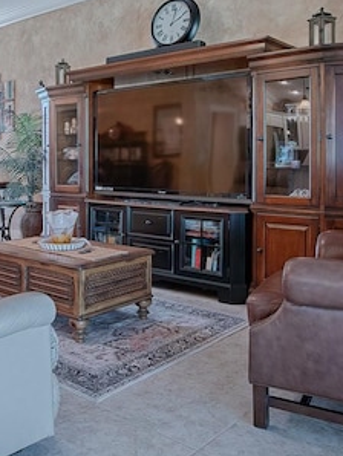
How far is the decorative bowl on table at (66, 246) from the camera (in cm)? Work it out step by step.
Endpoints: (38, 245), (88, 245)
Real size: about 32.4 cm
Size in pixels = 88 - 38 = 50 px
Focal length: about 530 px
Depth = focal length * real size / size in pixels = 530 * 32.4 / 50 = 343.4 cm
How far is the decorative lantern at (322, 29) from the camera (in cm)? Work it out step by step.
Endpoints: (321, 7), (321, 46)
Real size: about 27.4 cm
Size in pixels = 46 - 7 = 39 px
Depth = focal length * real size / size in pixels = 530 * 27.4 / 39 = 372.4 cm
